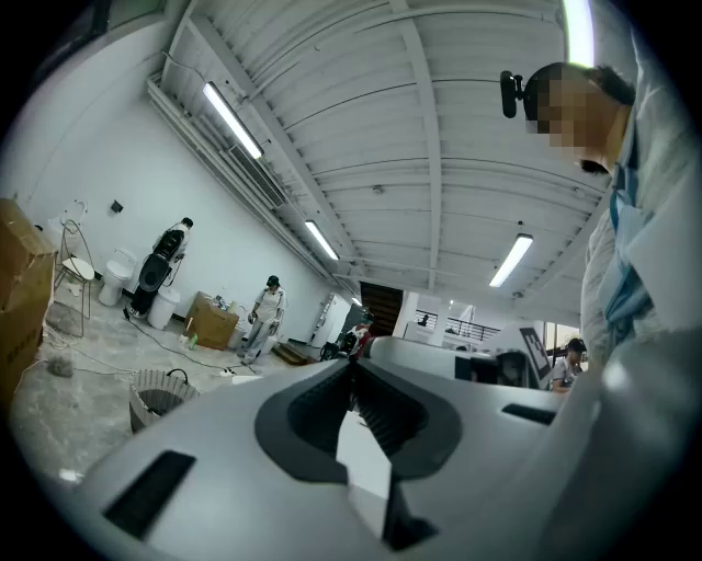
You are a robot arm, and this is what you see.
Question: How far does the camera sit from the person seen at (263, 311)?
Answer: 251 centimetres

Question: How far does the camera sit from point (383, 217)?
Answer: 245 centimetres

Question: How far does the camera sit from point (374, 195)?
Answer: 212 centimetres

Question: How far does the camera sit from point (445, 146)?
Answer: 119 centimetres

